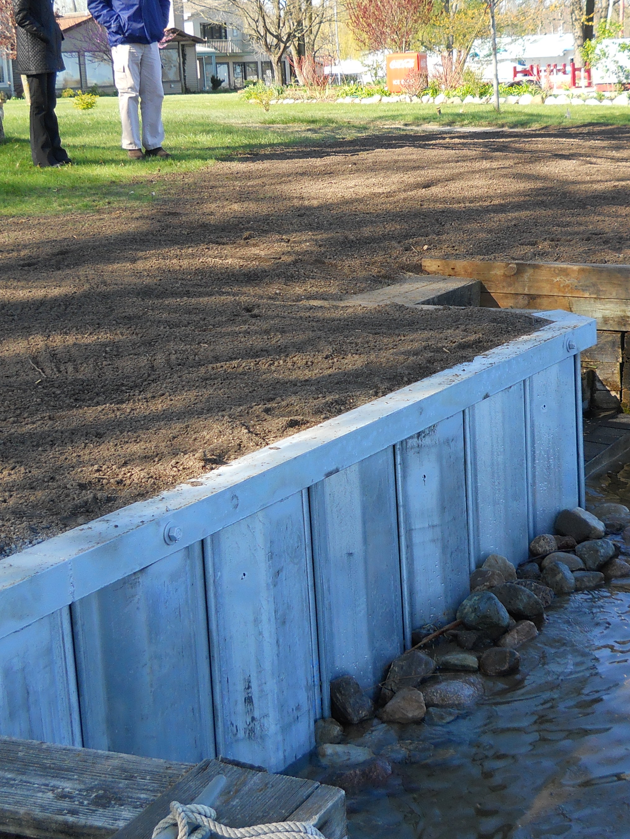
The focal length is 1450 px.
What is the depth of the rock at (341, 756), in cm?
376.1
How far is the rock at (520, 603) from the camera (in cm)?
456.2
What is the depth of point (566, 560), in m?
4.887
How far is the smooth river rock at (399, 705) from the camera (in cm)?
405.5
